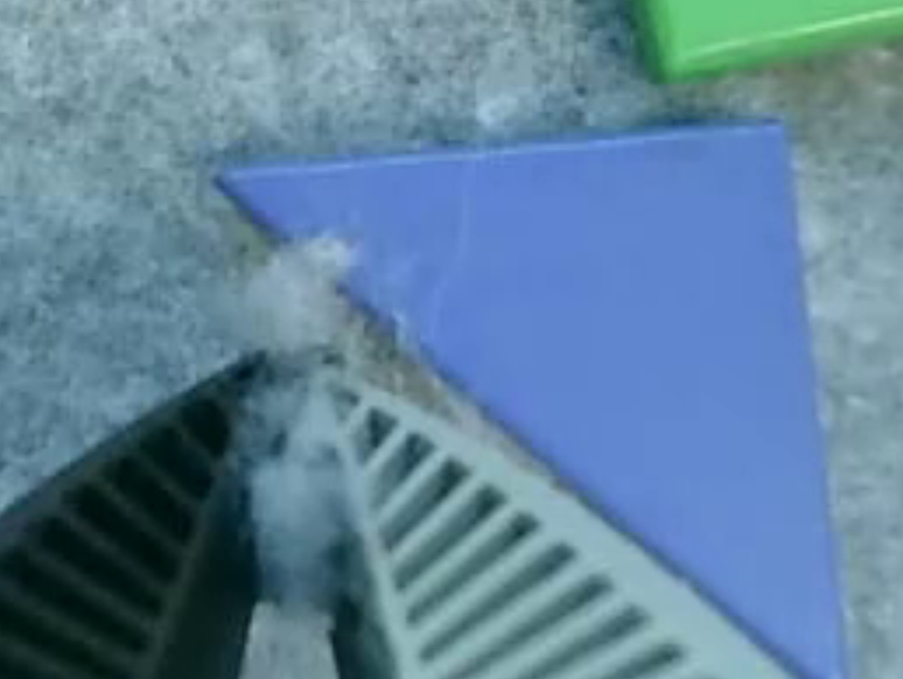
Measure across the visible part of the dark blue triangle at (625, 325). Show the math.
Real size ≈ 3.2 cm
Edges: (524, 444), (783, 141)
Size in the image = √((783 − 524)² + (444 − 141)²) = 399 px
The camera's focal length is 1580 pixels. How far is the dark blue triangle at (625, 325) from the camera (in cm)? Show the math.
Distance = focal length × real size / size in the image = 1580 × 3.2 / 399 = 12.7 cm
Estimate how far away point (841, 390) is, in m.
0.133
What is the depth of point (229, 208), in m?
0.140
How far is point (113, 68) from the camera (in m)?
0.142
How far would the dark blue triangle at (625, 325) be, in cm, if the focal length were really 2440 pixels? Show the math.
Distance = focal length × real size / size in the image = 2440 × 3.2 / 399 = 19.6 cm
